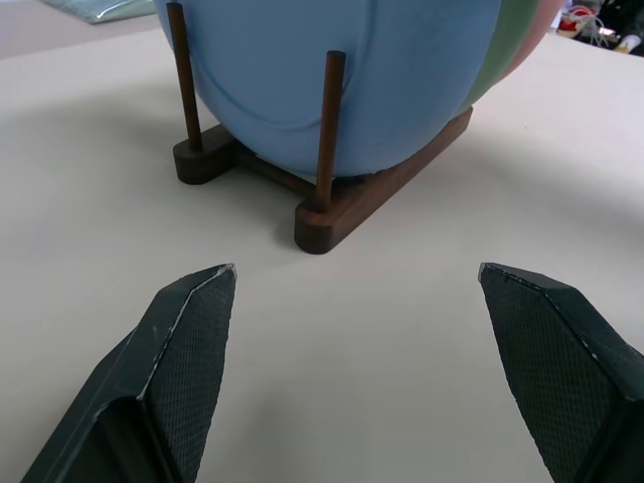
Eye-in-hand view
Distance of point (163, 299) relative to point (408, 56)?
(A) 3 cm
(B) 26 cm
(C) 13 cm
(D) 6 cm
Answer: (C)
Camera-wise, point (222, 184) or point (300, 131), which is closer?
(A) point (300, 131)
(B) point (222, 184)
Answer: (A)
What depth would a depth sensor at the camera report for point (202, 325)?
(A) 13 cm
(B) 22 cm
(C) 8 cm
Answer: (C)
Say whether point (131, 342) sits closer to the lens than point (408, 56) does.
(A) No
(B) Yes
Answer: (B)
Could you estimate how far point (163, 299) is from the camera?
(A) 7 cm
(B) 35 cm
(C) 16 cm
(D) 3 cm
Answer: (A)
Is point (370, 275) less than 26 cm out from the lens?
(A) No
(B) Yes
Answer: (B)
